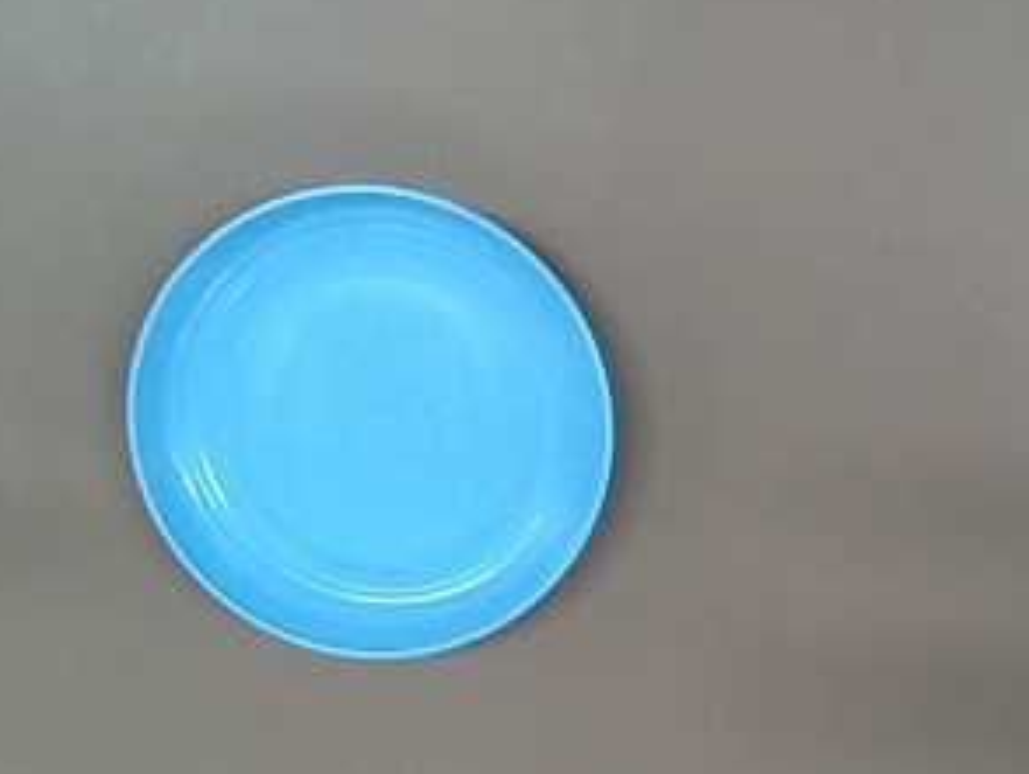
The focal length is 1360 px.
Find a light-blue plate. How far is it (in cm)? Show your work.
Pixel: (372, 432)
Endpoints: (198, 249), (542, 593)
Size in pixels = sqrt((542 - 198)^2 + (593 - 249)^2) = 486 px
Real size: about 19.7 cm
Distance from the camera = focal length * real size / size in pixels = 1360 * 19.7 / 486 = 55.1 cm
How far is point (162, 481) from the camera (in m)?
0.562
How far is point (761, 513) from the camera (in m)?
0.584
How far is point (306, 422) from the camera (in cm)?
56.4
